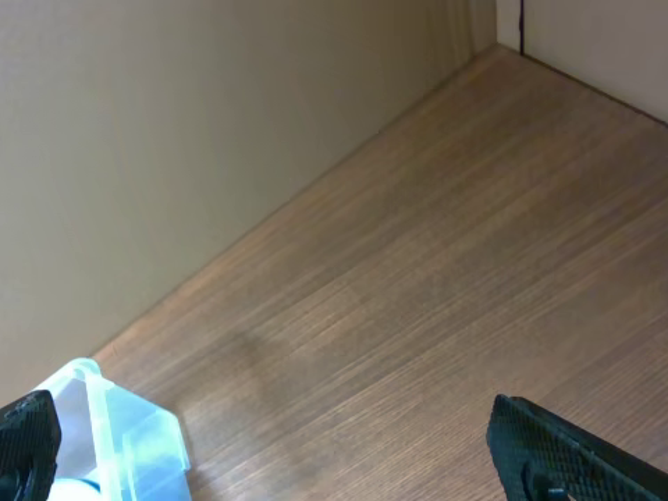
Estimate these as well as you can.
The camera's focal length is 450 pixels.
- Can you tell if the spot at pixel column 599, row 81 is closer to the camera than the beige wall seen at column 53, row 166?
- no
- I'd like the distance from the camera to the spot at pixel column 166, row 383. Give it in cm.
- roughly 50.1 cm
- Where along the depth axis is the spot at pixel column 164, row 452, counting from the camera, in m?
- roughly 0.417 m
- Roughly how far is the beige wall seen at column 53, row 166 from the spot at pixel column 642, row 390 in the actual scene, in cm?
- roughly 50.6 cm
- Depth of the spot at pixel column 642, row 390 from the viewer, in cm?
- roughly 34.7 cm
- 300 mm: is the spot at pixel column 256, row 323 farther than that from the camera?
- yes
